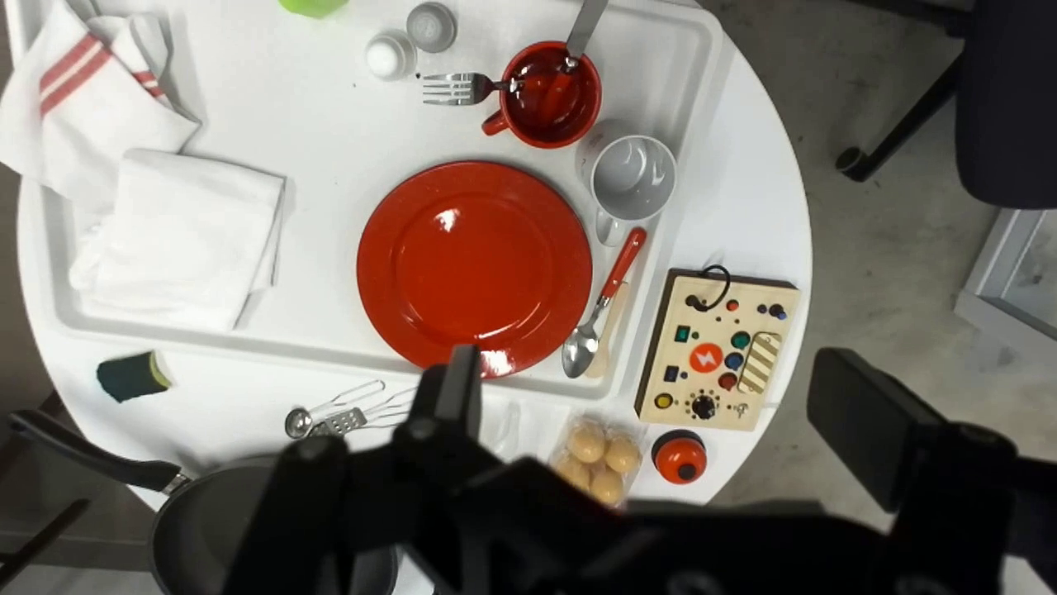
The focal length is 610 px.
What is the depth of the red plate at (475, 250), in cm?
66.0
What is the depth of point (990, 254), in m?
1.471
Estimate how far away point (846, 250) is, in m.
1.489
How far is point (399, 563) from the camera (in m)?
0.833
